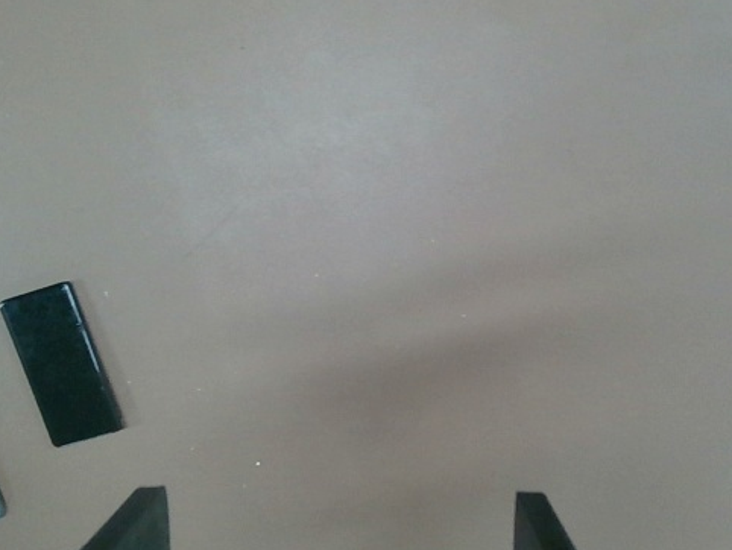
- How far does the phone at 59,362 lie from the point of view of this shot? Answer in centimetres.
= 59.2
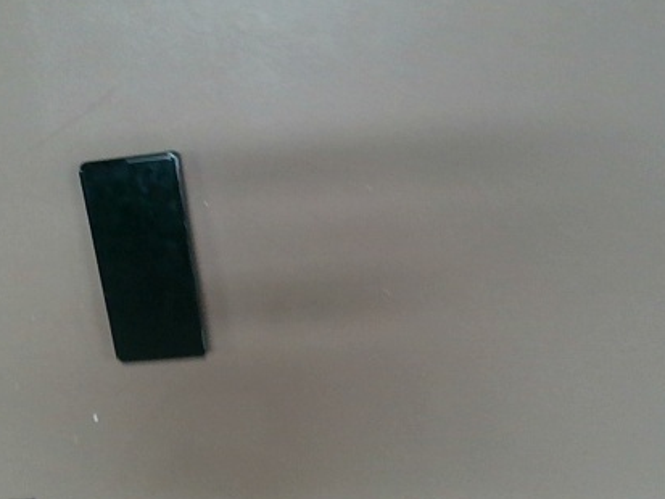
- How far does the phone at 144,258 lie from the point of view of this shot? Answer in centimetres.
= 45.3
